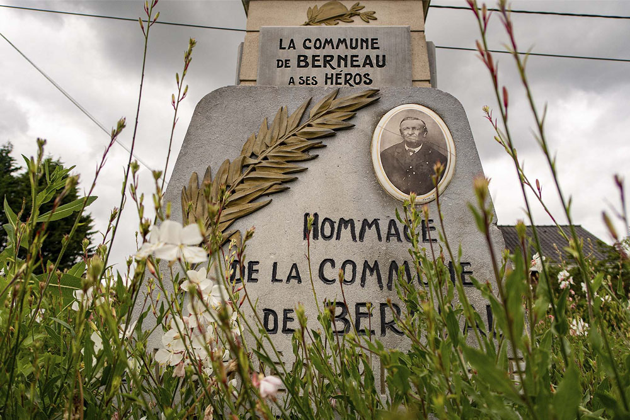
- How far are the carved laurel wreath at (268, 158) and the white flower at (174, 243) from each other in cm? Roughly is fine.
= 46
- Seen from the camera, which is farther off, the oval portrait photograph or the white flower at (174, 243)?
= oval portrait photograph
- Measure the engraved stone plaque at (339, 210) to the oval portrait photograph at (412, 152), straight line. Answer in cm. Roughly is fine.
= 16
- I'm wondering how far the surface at (278, 106) is from the surface at (348, 46). Answer in cm. Roughly is fine.
= 21
- I want to know how far the carved laurel wreath at (268, 158) is from the camera. Answer in cm. Roughly is fine.
= 76
- Judge whether the engraved stone plaque at (339, 210) lies more than 170 cm away from the camera.
= No
- Less than 210 cm from the camera: is that where the surface at (351, 65) is?
= Yes
